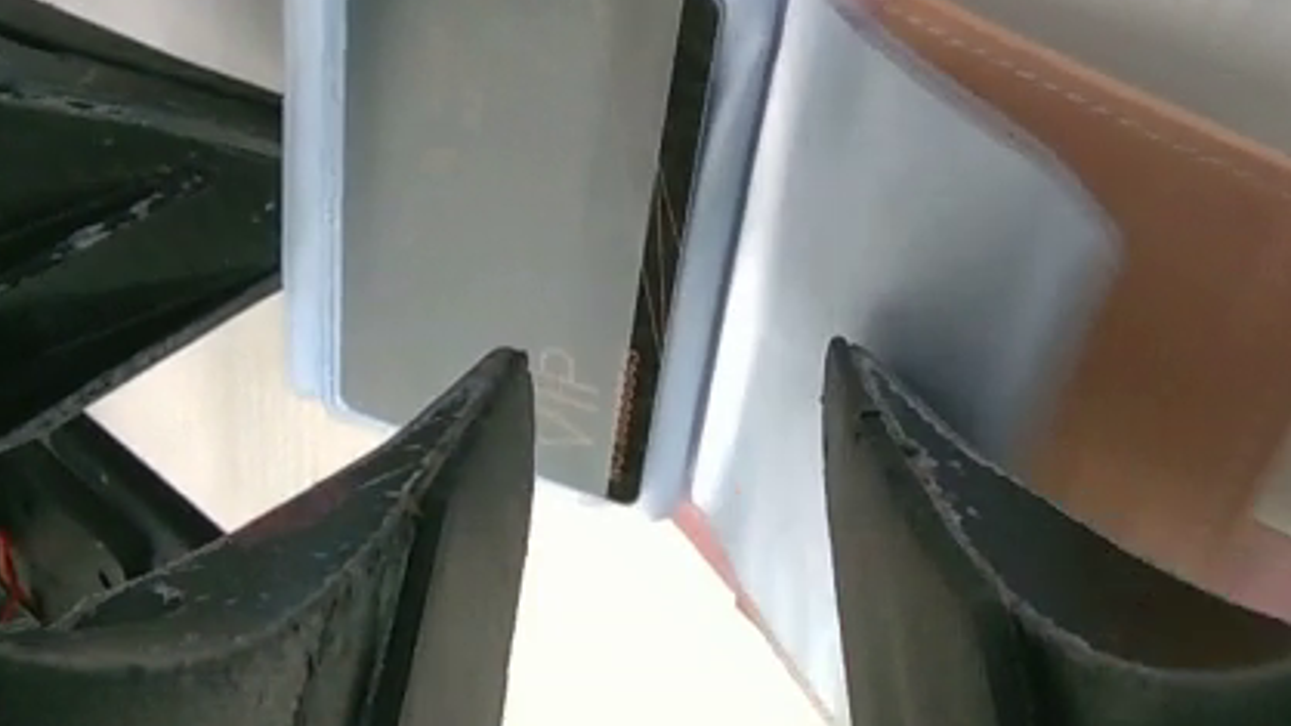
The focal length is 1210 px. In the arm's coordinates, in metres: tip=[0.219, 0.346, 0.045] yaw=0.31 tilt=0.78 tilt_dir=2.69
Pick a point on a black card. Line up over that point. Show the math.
Black card: pixel (668, 214)
Where the gripper would land: (776, 308)
Gap right in the picture: about -0.015 m
Gap up in the picture: about 0.011 m
Picture right, in the arm's axes = (cos(yaw), sin(yaw)) = (cos(0.31), sin(0.31)) = (0.952, 0.305)
Picture up, in the arm's axes = (-sin(yaw), cos(yaw)) = (-0.305, 0.952)
Move = gap right * picture right + gap up * picture up = -0.015 * (0.952, 0.305) + 0.011 * (-0.305, 0.952) = (-0.018, 0.006) m
New position = tip + move = (0.219, 0.346) + (-0.018, 0.006) = (0.201, 0.352) m
Length of the move = sqrt((-0.018)^2 + 0.006^2) = 0.019 m
Lined up before moving (within 0.02 m)? 0.019 < 0.02, so yes
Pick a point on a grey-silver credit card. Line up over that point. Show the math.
Grey-silver credit card: pixel (480, 183)
Where the gripper would land: (776, 308)
Gap right in the picture: about -0.044 m
Gap up in the picture: about 0.012 m
Picture right, in the arm's axes = (cos(yaw), sin(yaw)) = (cos(0.31), sin(0.31)) = (0.952, 0.305)
Picture up, in the arm's axes = (-sin(yaw), cos(yaw)) = (-0.305, 0.952)
Move = gap right * picture right + gap up * picture up = -0.044 * (0.952, 0.305) + 0.012 * (-0.305, 0.952) = (-0.046, -0.002) m
New position = tip + move = (0.219, 0.346) + (-0.046, -0.002) = (0.173, 0.344) m
Length of the move = sqrt((-0.046)^2 + (-0.002)^2) = 0.046 m
Lined up before moving (within 0.02 m)? 0.046 >= 0.02, so no
